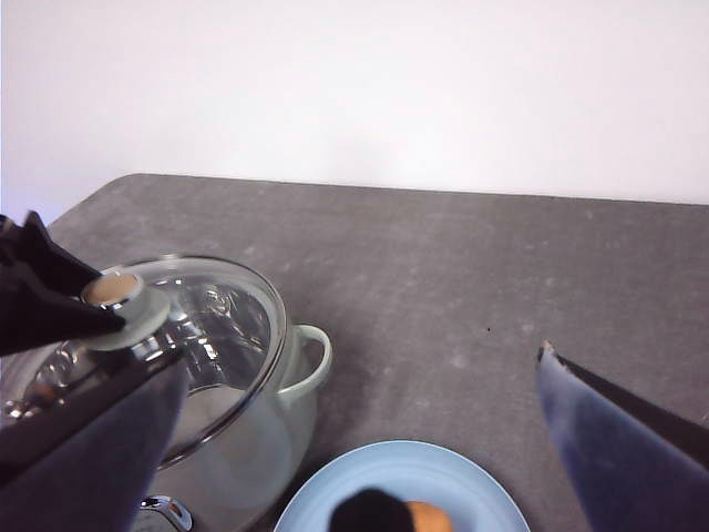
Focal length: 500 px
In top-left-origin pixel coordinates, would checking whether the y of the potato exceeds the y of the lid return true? yes
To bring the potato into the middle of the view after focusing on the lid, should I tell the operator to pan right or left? right
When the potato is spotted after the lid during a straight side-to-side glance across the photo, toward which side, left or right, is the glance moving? right
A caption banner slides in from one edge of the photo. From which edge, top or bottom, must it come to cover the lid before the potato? top
